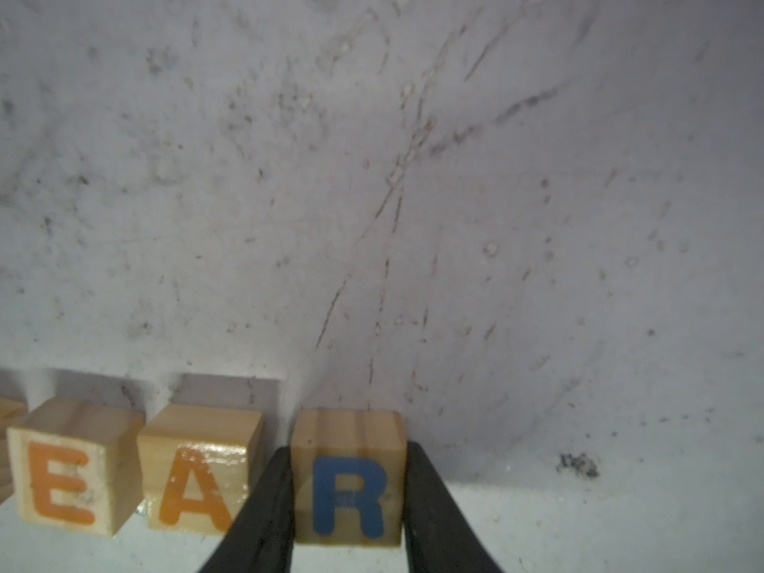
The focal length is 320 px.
1 centimetre wide hole, the block at (346, 446) pass or not
A: Yes B: No

B: No

From this vantage point, how far off is the block at (346, 446)?
A: 5.5 centimetres B: 8.3 centimetres

B: 8.3 centimetres

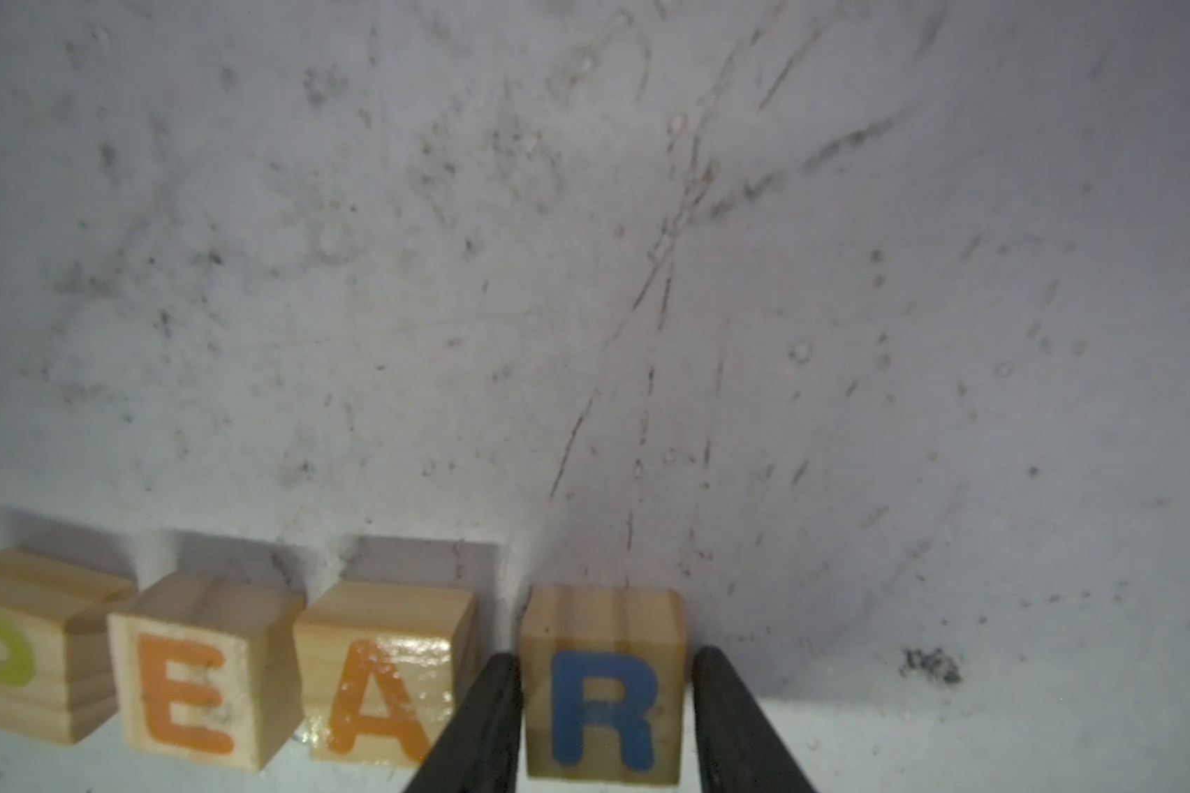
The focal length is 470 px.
From this vantage point, how far off is the block at (603, 638)?
A: 18.0 centimetres B: 8.4 centimetres C: 81.3 centimetres D: 38.2 centimetres

B: 8.4 centimetres

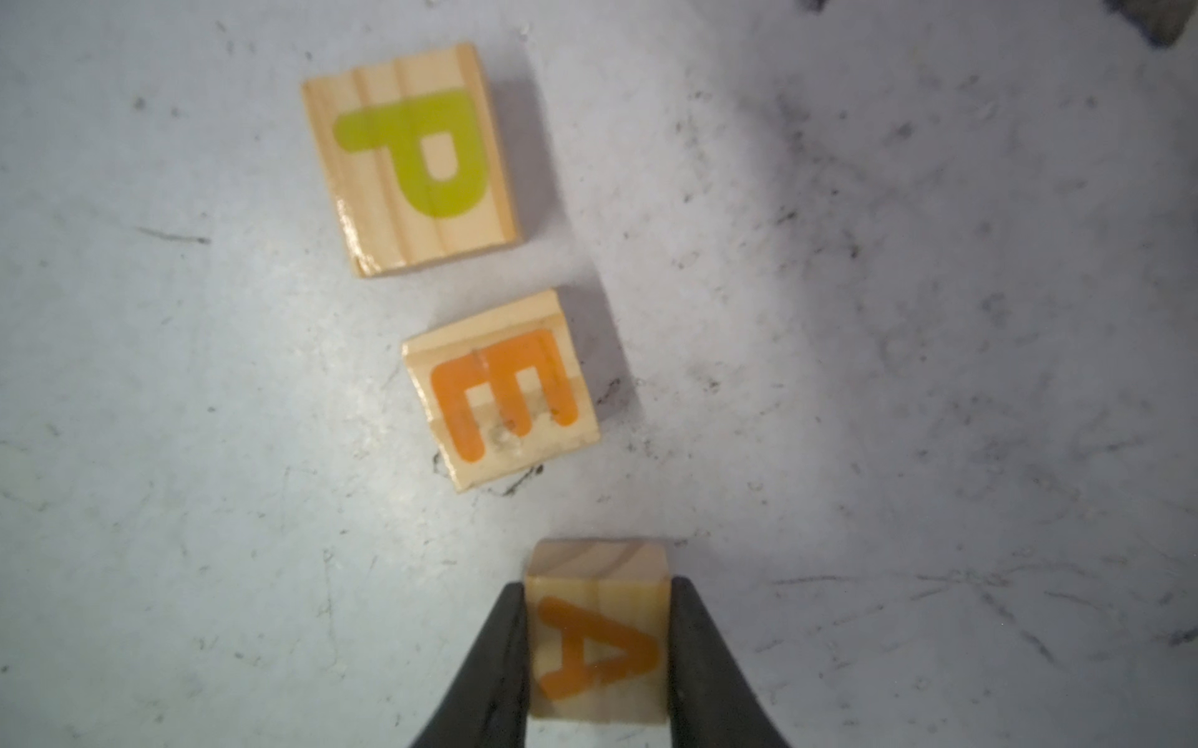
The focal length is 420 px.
From this vantage point, how far off is the block at (401, 118)?
A: 6.9 centimetres B: 15.0 centimetres C: 3.1 centimetres D: 1.4 centimetres

A: 6.9 centimetres

